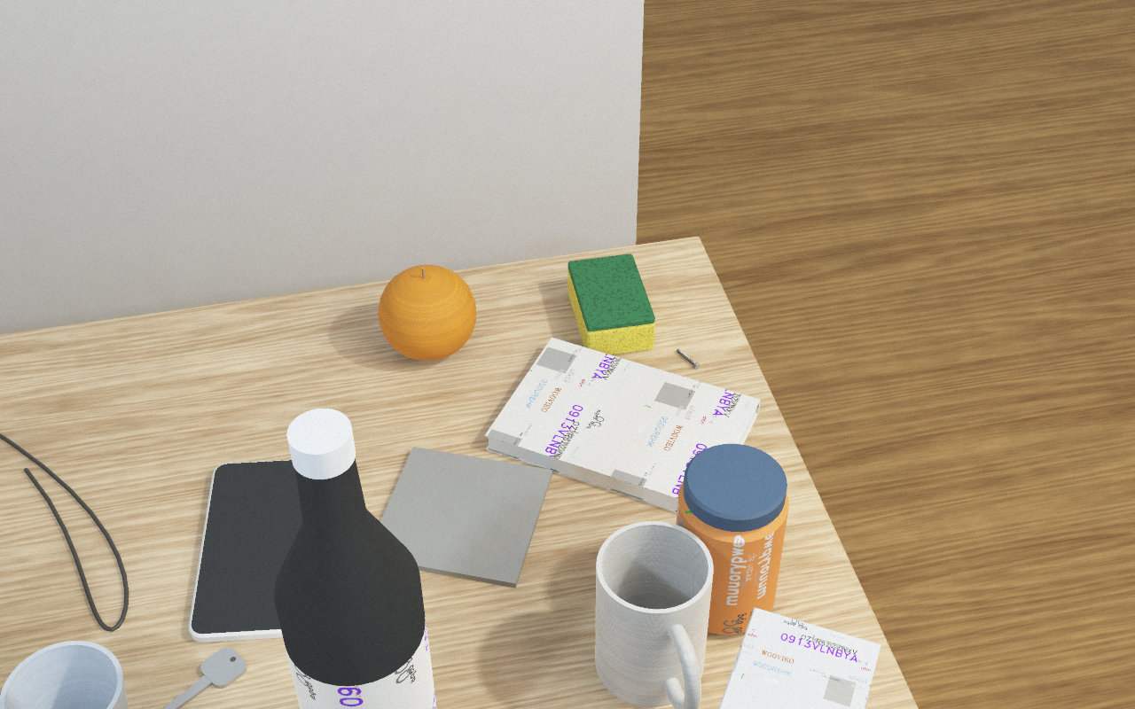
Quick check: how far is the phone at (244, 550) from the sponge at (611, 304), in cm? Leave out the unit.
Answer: 34.9
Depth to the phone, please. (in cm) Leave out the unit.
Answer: 97.7
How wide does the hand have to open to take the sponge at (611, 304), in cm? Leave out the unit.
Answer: 6.1
